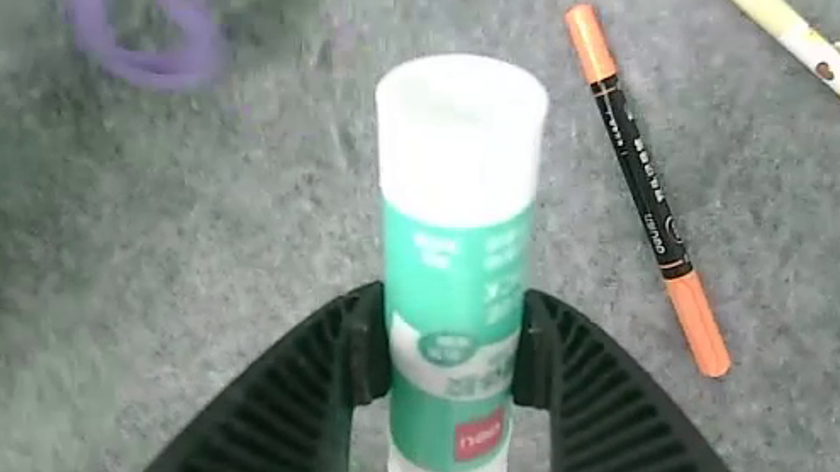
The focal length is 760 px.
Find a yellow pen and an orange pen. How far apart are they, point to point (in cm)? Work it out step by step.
Yellow pen: at (789, 26), depth: about 26.5 cm
Orange pen: at (645, 189), depth: about 26.4 cm
Offset across the image: about 7.5 cm
Depth offset = 26.5 - 26.4 = 0.1 cm
Total distance = sqrt(offset across the image^2 + depth offset^2) = sqrt(7.5^2 + 0.1^2) = 7.5 cm
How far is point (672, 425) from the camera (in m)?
0.10
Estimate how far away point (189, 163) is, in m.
0.25
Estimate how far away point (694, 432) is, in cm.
9.5
